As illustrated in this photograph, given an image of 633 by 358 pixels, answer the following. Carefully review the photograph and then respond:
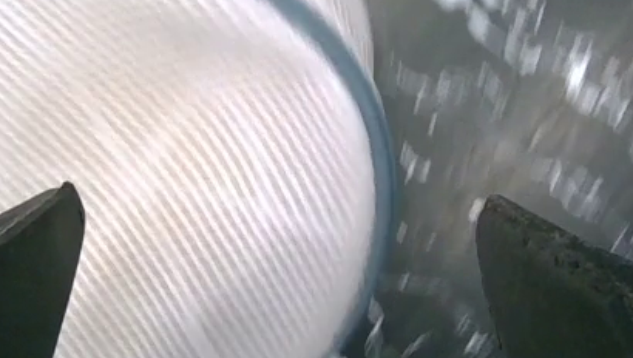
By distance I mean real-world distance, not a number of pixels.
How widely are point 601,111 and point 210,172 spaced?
192 mm

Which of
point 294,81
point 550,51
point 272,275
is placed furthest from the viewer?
point 550,51

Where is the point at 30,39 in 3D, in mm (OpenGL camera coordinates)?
(-78, 38, -176)

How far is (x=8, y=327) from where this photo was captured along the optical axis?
0.111m

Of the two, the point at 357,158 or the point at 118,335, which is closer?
the point at 357,158

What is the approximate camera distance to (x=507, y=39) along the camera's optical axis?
0.971ft

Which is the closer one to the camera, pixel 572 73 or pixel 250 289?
pixel 250 289

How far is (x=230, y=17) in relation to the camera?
0.558 ft

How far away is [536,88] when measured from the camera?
0.298m

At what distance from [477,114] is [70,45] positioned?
0.611 ft

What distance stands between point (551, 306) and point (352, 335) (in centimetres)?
21.5

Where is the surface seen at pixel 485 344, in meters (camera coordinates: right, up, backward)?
(0.076, -0.075, -0.314)

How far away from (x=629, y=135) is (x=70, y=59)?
0.783 ft

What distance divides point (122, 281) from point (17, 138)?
5.3 centimetres

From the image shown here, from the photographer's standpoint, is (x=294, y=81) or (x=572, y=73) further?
(x=572, y=73)

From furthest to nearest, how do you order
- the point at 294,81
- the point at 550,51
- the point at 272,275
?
the point at 550,51 → the point at 272,275 → the point at 294,81

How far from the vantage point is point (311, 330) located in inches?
8.13

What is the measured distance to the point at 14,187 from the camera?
19.6 cm

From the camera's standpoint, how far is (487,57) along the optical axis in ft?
0.975

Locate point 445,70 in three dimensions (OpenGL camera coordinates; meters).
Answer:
(0.057, 0.049, -0.299)

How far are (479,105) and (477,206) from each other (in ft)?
0.147

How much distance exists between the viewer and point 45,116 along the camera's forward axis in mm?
187

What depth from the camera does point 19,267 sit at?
0.375ft
